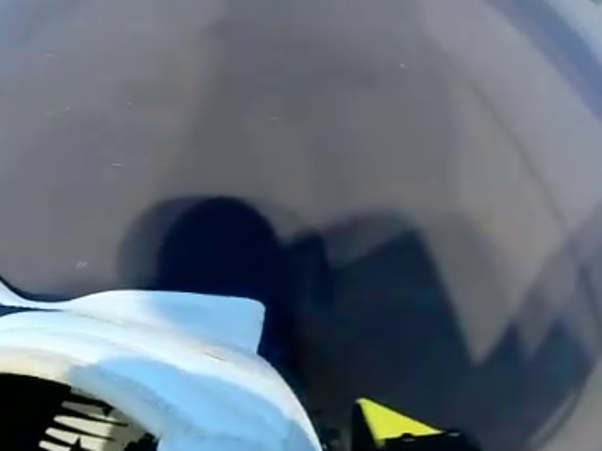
(1) Tell me the distance from the viewpoint to the surface at (594, 197).
Solution: Along the camera's viewing axis, the surface at (594, 197) is 18.9 centimeters out.
(2) How much distance lies between the surface at (382, 56) and the surface at (263, 251), point to point?
Solution: The vector from the surface at (382, 56) to the surface at (263, 251) has a length of 12.3 centimeters.
(3) The surface at (88, 233) — depth?
Solution: The surface at (88, 233) sits 13.6 centimeters from the camera.
(4) Could you estimate how far the surface at (263, 251) is from the camera?
Solution: Relative to the camera, the surface at (263, 251) sits at a depth of 14.6 centimeters.
(5) How far is the surface at (192, 275) from the surface at (57, 108)?
Solution: Measured point to point, the surface at (192, 275) and the surface at (57, 108) are 11.6 centimeters apart.
(6) the depth at the surface at (57, 108)?
Solution: The surface at (57, 108) lies at roughly 14.1 centimeters from the camera.
(7) What distance separates the surface at (101, 58) from the camera?
Solution: The estimated depth of the surface at (101, 58) from the camera is 14.8 centimeters.
